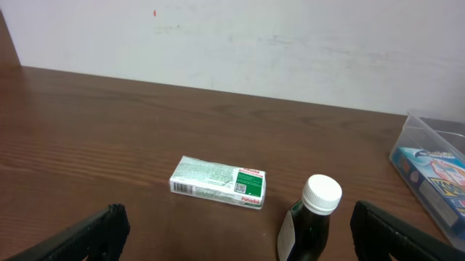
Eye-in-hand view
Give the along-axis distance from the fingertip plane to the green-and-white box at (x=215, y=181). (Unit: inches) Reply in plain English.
For the fingertips to be even with the green-and-white box at (x=215, y=181), the arm must advance 7 inches.
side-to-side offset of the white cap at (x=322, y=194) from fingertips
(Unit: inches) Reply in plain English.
Centering the tool tip on the white cap at (x=322, y=194) calls for a sideways translation of 3 inches right.
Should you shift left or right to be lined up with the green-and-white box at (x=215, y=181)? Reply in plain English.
To line up with the green-and-white box at (x=215, y=181), the gripper must shift left.
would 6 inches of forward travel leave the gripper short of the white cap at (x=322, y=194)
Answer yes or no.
no
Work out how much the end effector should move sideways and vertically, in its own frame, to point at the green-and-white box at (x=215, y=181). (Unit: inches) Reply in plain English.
The alignment correction needed for the green-and-white box at (x=215, y=181) in the gripper's own frame is 1 inch left and 5 inches down.
